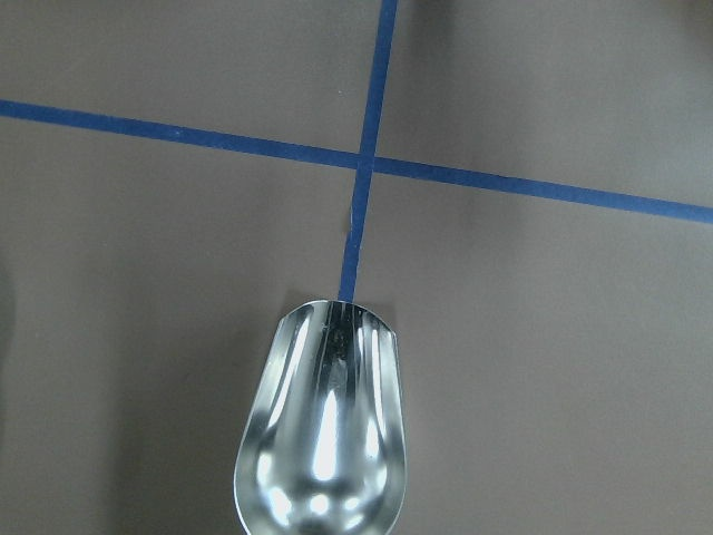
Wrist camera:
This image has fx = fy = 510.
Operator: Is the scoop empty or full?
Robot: The scoop looks empty.
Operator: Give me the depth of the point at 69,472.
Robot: approx. 32.2 cm
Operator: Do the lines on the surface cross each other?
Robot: Yes, the two lines cross each other.
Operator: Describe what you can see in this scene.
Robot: A shiny metal scoop shape reaches in from the bottom edge over a plain grey-brown surface. Two blue lines cross on the surface, and soft shadows fall across parts of it.
